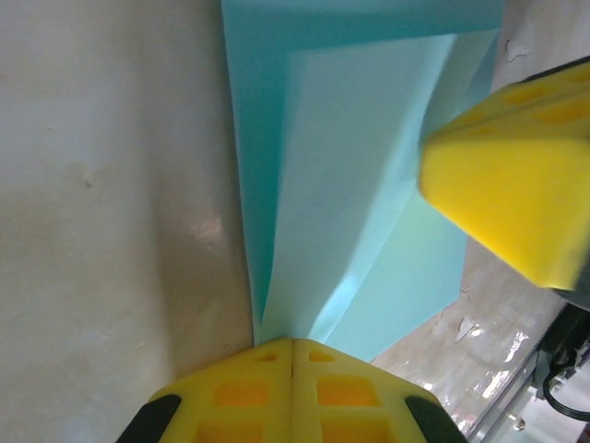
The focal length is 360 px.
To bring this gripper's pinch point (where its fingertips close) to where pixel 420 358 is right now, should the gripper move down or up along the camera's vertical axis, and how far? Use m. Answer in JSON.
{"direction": "down", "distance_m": 0.021}

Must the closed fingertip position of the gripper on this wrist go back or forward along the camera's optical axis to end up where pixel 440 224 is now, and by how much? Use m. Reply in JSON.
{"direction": "forward", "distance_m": 0.029}

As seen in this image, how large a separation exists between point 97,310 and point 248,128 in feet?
0.136

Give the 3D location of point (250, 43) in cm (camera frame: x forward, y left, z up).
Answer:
(6.3, 0.7, 3.1)

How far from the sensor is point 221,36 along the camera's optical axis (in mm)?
60

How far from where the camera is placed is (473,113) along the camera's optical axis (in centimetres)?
9.1

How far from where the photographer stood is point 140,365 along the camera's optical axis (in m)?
0.069

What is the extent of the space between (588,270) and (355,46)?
0.064m

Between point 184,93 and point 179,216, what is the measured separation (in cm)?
2.1

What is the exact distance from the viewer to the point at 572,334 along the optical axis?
30.1 cm

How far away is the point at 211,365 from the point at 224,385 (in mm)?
10

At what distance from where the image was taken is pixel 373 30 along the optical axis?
0.260 ft

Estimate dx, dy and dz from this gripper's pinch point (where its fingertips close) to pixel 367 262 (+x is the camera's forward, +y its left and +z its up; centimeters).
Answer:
(1.0, -2.2, 2.3)

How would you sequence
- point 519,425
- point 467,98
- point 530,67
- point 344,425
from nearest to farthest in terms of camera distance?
point 344,425 < point 467,98 < point 530,67 < point 519,425

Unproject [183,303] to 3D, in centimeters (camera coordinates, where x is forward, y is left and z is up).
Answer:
(7.1, 2.1, -1.5)

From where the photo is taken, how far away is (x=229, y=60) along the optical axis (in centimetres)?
6.2

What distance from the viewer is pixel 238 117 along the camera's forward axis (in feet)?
0.216

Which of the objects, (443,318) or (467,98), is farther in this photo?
(443,318)

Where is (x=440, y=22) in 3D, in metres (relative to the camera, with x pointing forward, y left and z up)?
(0.092, -0.039, 0.052)

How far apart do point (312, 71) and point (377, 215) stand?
0.044m

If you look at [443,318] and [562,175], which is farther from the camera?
[443,318]

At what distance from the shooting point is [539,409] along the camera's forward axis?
326 millimetres

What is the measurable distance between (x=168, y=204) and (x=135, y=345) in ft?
0.090

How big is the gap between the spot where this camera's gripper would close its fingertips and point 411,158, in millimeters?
63

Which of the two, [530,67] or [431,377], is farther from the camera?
[431,377]

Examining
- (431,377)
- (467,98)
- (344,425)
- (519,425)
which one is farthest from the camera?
(519,425)

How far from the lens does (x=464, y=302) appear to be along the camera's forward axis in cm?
15.8
